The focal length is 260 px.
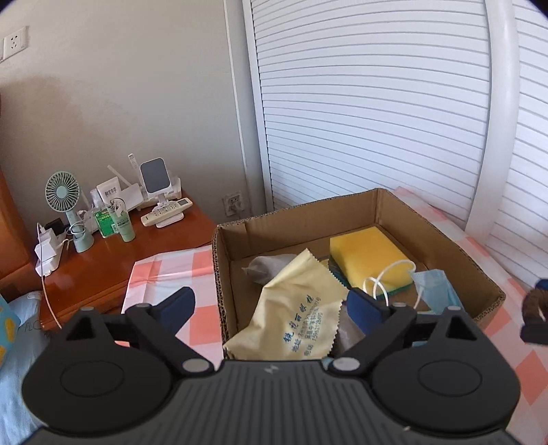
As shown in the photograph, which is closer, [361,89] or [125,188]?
[361,89]

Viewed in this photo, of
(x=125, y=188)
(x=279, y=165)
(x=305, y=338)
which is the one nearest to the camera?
(x=305, y=338)

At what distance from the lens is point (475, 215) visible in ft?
1.106

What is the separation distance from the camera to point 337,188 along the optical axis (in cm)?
68.4

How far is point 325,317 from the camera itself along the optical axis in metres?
0.211

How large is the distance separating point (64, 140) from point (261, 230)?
2.276 feet

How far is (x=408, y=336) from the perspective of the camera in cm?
7.6

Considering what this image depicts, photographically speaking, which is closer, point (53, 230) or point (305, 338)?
point (305, 338)

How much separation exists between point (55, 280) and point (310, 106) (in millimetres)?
797

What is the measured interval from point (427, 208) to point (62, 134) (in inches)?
37.84

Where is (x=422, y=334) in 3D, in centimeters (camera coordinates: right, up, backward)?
(5.5, -3.8, -7.5)

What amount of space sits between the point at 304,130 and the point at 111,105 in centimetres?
59.5

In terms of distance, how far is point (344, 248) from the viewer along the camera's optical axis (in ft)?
0.969

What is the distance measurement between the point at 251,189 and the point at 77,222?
2.186 feet

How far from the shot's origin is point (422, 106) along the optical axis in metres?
0.379

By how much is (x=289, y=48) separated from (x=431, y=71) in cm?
41.8

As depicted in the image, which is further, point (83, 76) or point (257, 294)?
point (83, 76)

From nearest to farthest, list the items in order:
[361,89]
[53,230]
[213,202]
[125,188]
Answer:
[361,89], [53,230], [125,188], [213,202]

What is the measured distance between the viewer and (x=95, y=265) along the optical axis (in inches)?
18.83

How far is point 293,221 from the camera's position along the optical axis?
0.347 metres

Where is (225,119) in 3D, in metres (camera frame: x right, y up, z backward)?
(-0.160, 0.391, -0.837)

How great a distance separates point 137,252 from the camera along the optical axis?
0.506 m

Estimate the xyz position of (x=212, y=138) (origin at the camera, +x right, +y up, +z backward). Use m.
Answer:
(-0.206, 0.322, -0.842)
